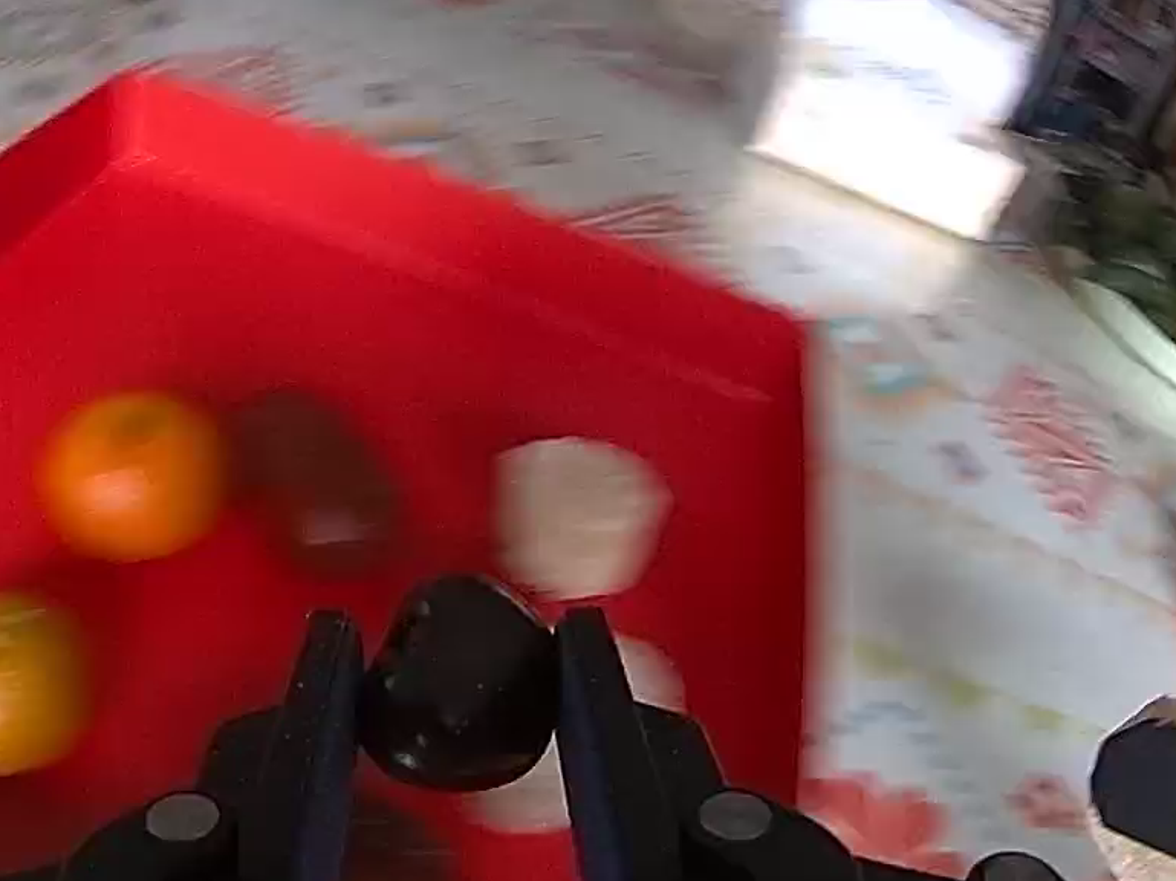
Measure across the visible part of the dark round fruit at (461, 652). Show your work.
Real size: about 2.8 cm
Opposite edges: (454, 793), (466, 574)
Apparent size = sqrt((466 - 454)^2 + (793 - 574)^2) = 219 px
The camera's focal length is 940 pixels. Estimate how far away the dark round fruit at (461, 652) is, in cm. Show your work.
Distance = focal length * real size / apparent size = 940 * 2.8 / 219 = 12.0 cm
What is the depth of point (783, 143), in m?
0.426
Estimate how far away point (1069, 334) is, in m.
0.409
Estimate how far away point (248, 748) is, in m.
0.091
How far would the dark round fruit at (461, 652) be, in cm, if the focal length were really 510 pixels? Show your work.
Distance = focal length * real size / apparent size = 510 * 2.8 / 219 = 6.5 cm
